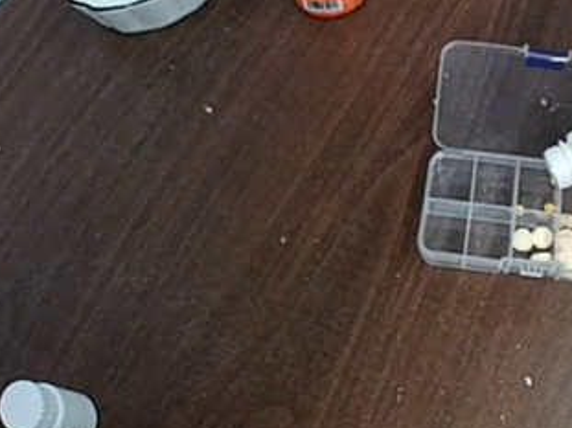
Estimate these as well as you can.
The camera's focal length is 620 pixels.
Prompt: Find the depth of the spot at (545, 241). Use a full sentence.
Response: The distance from the camera to the spot at (545, 241) is 32.3 cm.

Prompt: Checking: how far is the spot at (302, 210) from the spot at (491, 208)? Reply in plain English.
Response: Straight-line distance, the spot at (302, 210) to the spot at (491, 208): 11.2 cm.

Prompt: How far from the camera would you say the spot at (302, 210) is? Use a full sentence.
Response: The spot at (302, 210) lies at roughly 37.2 cm from the camera.

Prompt: The spot at (469, 241) and the spot at (188, 28): which one is nearer to the camera? Use a full sentence.
Response: Comparing the spot at (469, 241) and the spot at (188, 28), the smaller distance from the camera belongs to the spot at (469, 241).

Prompt: How far is the spot at (394, 219) from me, looking through this camera? Use a full sentence.
Response: The depth of the spot at (394, 219) is 35.7 cm.

